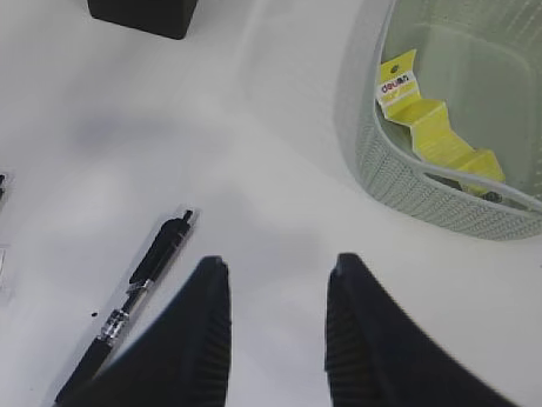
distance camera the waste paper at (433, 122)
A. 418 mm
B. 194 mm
A. 418 mm
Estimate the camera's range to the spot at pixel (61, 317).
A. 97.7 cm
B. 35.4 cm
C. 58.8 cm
B. 35.4 cm
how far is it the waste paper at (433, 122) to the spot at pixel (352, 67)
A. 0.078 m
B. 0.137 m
A. 0.078 m
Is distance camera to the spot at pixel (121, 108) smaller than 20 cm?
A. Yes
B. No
B. No
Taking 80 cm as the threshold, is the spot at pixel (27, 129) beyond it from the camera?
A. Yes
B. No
B. No
